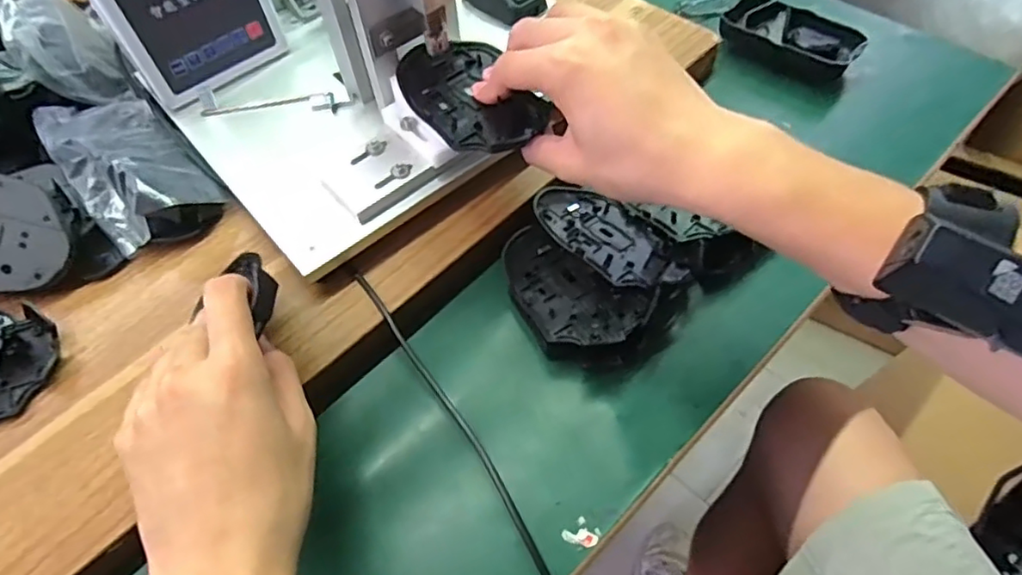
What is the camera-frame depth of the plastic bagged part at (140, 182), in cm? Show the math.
Edge pixels: (51, 107), (160, 236)
Real size parallel to the image plane ≈ 12.1 cm
Size in pixels = √((160 − 51)² + (236 − 107)²) = 169 px
Focal length ≈ 600 px
Distance from the camera = focal length × real size / size in pixels = 600 × 12.1 / 169 = 43.0 cm
